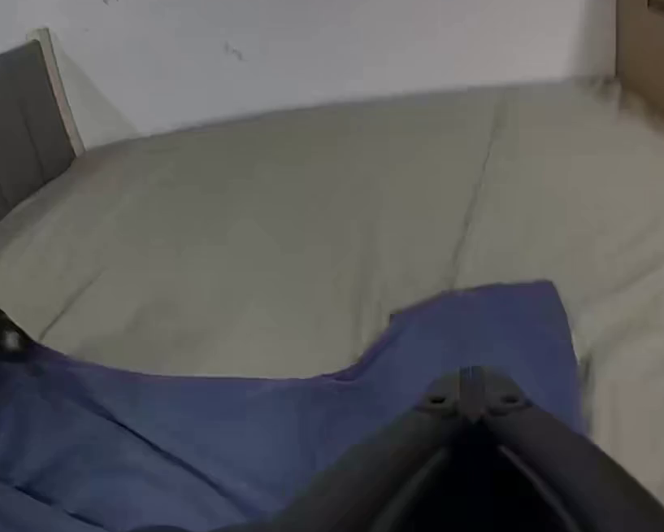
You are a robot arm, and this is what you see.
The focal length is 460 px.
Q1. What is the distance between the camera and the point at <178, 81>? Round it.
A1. 1.13 metres

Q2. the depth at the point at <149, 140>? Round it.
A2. 1.16 metres

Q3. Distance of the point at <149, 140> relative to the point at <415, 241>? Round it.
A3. 0.91 metres

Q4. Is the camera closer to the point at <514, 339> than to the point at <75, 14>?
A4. yes

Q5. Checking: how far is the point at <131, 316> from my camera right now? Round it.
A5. 0.54 metres

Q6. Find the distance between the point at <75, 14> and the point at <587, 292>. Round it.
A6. 1.38 metres

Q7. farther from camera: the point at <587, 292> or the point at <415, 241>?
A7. the point at <415, 241>

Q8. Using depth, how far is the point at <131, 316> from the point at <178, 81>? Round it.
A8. 0.80 metres

